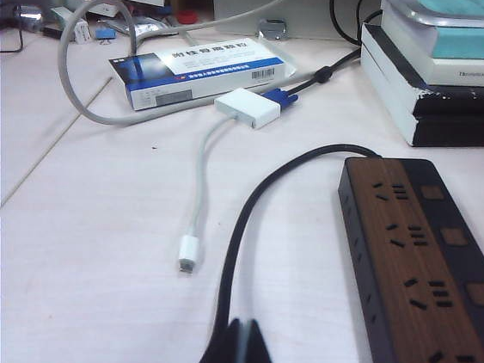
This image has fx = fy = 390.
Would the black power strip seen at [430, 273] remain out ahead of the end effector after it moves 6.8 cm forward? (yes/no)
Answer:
Yes
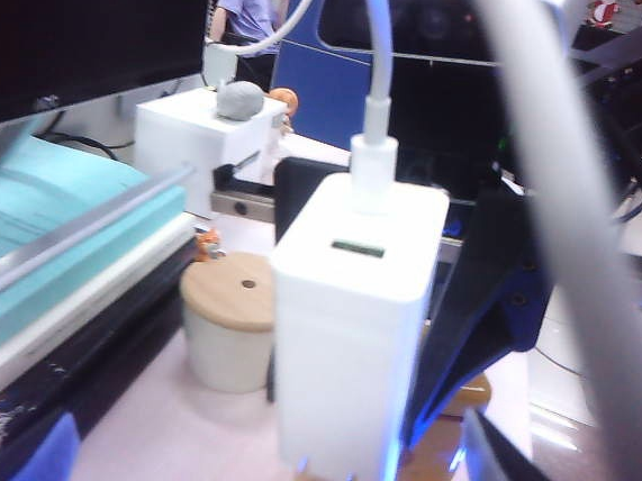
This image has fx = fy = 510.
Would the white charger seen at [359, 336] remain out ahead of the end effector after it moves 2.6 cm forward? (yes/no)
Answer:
No
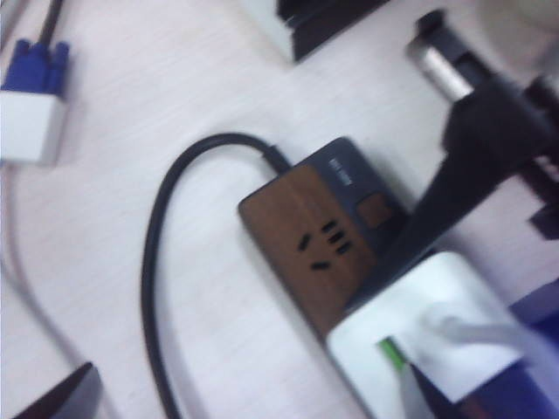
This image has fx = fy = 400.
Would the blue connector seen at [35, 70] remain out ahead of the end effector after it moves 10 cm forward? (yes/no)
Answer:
Yes
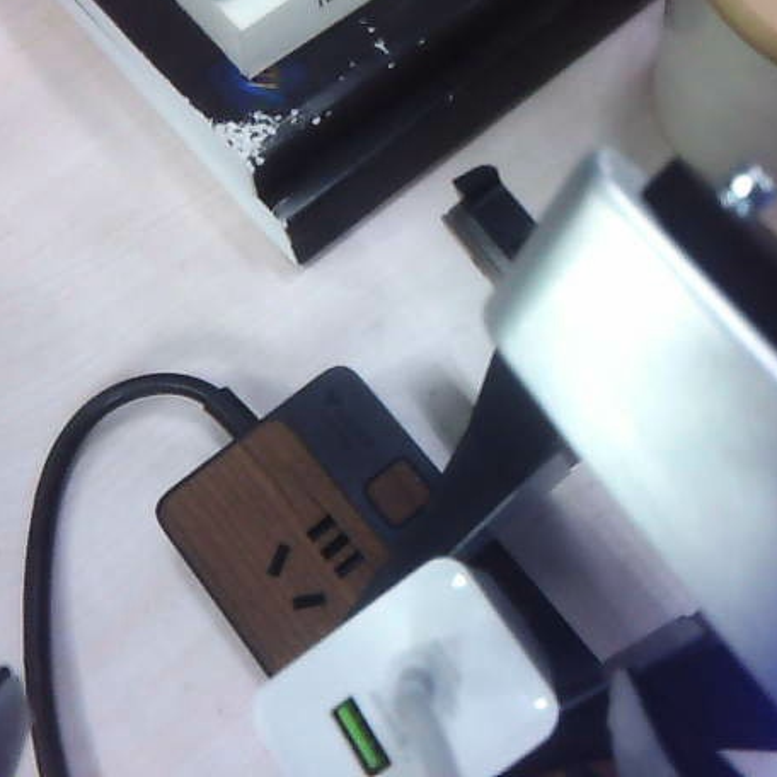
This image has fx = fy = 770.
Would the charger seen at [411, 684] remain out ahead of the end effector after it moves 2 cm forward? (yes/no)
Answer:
Yes
